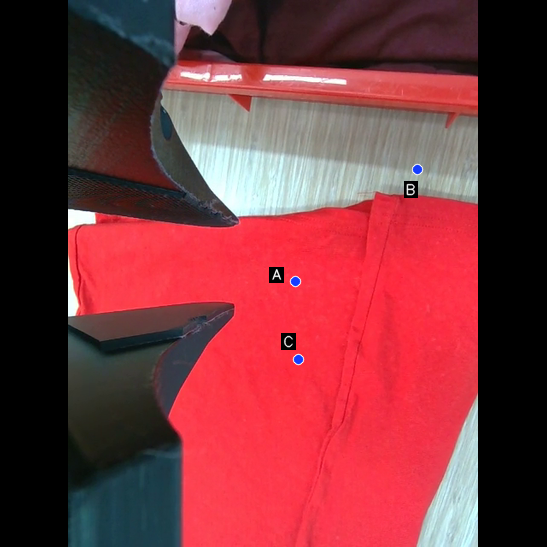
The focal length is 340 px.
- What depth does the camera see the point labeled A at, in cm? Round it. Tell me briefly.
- Depth: 28 centimetres.
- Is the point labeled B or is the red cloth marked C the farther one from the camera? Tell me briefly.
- I'd go with the red cloth marked C.
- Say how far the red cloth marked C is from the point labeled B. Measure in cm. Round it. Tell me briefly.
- Estimated: 18 centimetres.
